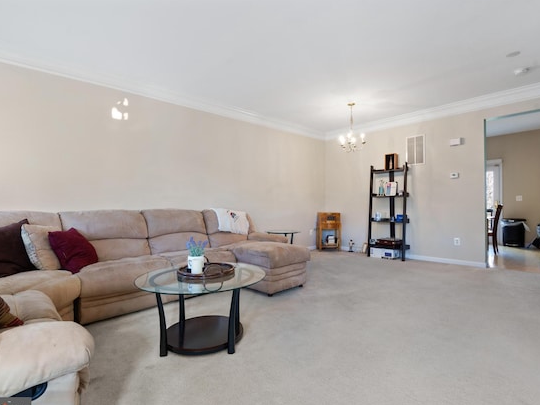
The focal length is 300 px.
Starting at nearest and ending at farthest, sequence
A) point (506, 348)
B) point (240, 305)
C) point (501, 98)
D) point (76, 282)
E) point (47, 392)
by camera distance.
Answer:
point (47, 392), point (506, 348), point (76, 282), point (240, 305), point (501, 98)

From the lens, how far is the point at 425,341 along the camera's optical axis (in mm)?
2074

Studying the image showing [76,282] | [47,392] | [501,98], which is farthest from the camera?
[501,98]

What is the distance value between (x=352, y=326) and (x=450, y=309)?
3.53 ft

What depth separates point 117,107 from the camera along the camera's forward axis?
387 centimetres

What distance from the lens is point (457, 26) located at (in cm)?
267

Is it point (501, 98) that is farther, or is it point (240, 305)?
point (501, 98)

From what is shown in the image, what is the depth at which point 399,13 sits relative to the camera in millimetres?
2508

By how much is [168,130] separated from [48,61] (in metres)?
1.45

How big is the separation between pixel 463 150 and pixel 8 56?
20.0 feet

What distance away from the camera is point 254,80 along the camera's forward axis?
3915mm

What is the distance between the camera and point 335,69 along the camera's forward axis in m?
3.54

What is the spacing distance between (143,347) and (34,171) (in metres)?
2.46

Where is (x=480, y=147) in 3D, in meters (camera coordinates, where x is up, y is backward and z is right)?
(0.87, -4.56, 3.33)

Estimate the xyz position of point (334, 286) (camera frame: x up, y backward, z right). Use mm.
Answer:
(-1010, -3513, 778)

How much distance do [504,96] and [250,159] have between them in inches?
159

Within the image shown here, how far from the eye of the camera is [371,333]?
2217 mm

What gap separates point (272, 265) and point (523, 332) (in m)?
2.18

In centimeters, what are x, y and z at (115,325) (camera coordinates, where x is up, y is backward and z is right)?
(-102, -249, -127)

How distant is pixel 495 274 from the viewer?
3969 millimetres

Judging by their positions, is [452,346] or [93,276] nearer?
[452,346]

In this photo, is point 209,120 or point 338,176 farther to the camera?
point 338,176

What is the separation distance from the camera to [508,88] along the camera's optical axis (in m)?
4.13
